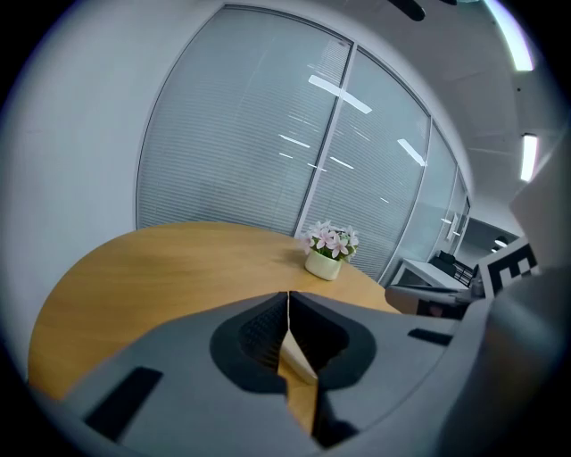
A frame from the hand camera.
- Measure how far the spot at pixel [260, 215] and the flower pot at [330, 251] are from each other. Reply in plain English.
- Best guess: 469 mm.
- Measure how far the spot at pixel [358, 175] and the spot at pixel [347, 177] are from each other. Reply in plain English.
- Best guess: 88 mm.
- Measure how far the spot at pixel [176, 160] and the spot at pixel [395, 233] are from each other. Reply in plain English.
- Best guess: 1733 mm.
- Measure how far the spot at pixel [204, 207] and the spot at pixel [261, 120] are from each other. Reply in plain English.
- Best guess: 559 mm.
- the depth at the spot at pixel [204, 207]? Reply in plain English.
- About 672 mm from the camera.
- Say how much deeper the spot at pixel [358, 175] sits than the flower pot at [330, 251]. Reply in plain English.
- By about 373 mm.
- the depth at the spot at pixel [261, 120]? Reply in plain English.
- Around 582 mm.
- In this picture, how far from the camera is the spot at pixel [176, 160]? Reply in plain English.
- The spot at pixel [176, 160] sits about 551 mm away.
